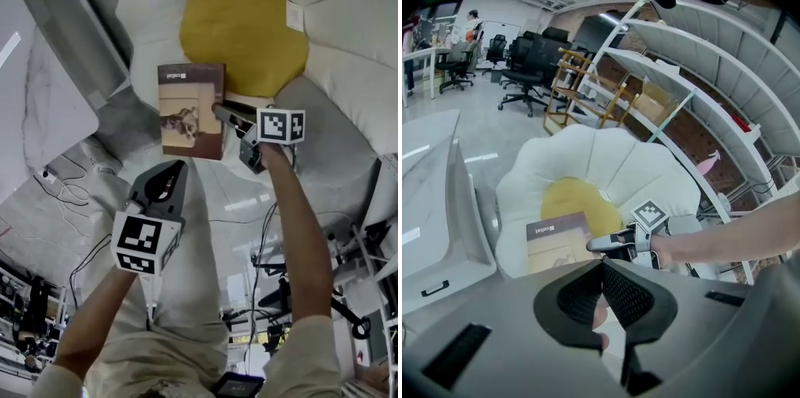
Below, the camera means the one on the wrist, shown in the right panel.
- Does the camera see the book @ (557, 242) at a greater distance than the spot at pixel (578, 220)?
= No.
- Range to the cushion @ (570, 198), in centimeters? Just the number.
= 46.3
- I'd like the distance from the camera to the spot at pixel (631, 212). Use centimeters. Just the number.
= 25.1
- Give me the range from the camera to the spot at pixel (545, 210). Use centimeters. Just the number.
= 40.1
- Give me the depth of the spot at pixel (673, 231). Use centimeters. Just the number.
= 41.3
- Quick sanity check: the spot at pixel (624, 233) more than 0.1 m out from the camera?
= Yes.
